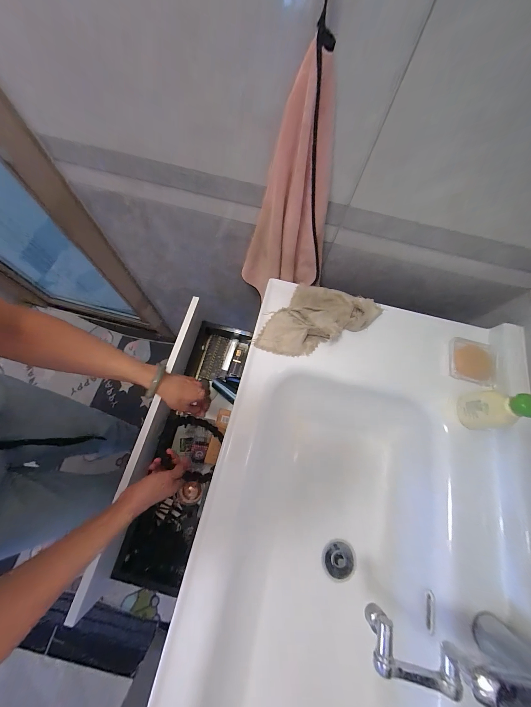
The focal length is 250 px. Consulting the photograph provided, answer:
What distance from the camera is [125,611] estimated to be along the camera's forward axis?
96.0 centimetres

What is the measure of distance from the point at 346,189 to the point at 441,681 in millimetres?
651

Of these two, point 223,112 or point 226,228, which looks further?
point 226,228

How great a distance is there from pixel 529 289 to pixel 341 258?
0.37 metres

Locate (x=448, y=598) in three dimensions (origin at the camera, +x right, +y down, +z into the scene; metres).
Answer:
(0.294, 0.395, 0.401)

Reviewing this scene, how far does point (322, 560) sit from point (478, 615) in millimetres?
248

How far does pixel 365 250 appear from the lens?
0.50 metres

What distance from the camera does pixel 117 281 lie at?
3.083ft

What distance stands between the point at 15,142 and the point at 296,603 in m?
1.04

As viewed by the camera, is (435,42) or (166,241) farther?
(166,241)

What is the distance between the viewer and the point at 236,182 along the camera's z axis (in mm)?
434

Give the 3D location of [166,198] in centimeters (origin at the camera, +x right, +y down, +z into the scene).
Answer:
(-19.9, -31.4, 50.3)

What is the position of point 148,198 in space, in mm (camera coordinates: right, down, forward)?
(-242, -321, 516)

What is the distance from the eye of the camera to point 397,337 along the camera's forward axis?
0.52 meters

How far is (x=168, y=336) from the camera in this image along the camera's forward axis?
134.3 centimetres

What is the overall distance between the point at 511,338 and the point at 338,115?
0.51 metres

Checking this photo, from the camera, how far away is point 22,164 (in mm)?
520

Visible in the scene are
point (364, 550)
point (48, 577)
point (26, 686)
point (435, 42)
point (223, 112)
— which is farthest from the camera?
point (26, 686)

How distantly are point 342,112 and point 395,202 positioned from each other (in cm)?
16.4

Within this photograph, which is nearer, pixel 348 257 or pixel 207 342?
pixel 348 257

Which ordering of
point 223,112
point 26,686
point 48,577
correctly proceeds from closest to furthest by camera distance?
point 48,577 < point 223,112 < point 26,686

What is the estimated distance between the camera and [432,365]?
19.83 inches

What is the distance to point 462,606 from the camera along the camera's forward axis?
0.39 m
